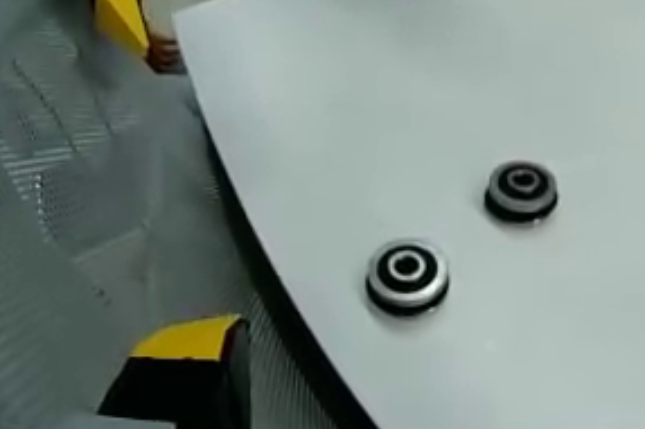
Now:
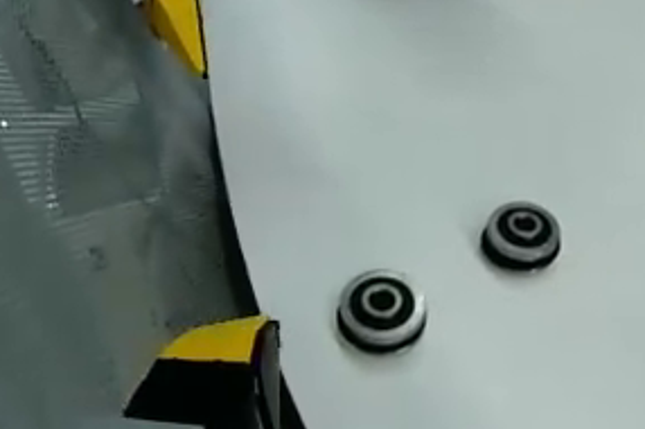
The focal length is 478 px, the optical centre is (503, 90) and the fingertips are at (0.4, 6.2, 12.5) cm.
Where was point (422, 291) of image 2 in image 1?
[441, 254]
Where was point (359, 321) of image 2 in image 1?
[388, 287]
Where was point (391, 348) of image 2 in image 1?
[420, 309]
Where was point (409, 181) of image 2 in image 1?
[406, 156]
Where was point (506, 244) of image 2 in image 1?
[508, 200]
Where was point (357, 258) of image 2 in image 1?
[375, 230]
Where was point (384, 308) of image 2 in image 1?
[409, 272]
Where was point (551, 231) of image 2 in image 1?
[548, 183]
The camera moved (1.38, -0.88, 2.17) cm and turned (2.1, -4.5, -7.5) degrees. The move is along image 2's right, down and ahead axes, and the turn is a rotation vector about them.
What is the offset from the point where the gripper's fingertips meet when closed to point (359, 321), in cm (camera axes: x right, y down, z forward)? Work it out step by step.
In image 1: (388, 287)
Lens distortion: too large to triangulate
Depth: about 19.5 cm
Right of the camera: about -6.6 cm
Down from the camera: about 10.6 cm
Offset = (right, down, depth) - fingertips = (-6.6, 10.6, 19.5) - (0.4, 6.2, 12.5) = (-7.0, 4.4, 7.0) cm
Would the fingertips close on that exact spot? no
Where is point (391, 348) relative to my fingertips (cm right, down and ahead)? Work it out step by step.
In image 1: (420, 309)
Lens distortion: too large to triangulate
Depth: about 19.6 cm
Right of the camera: about -5.3 cm
Down from the camera: about 12.1 cm
Offset = (right, down, depth) - fingertips = (-5.3, 12.1, 19.6) - (0.4, 6.2, 12.5) = (-5.7, 5.9, 7.1) cm
Would the fingertips close on that exact spot? no
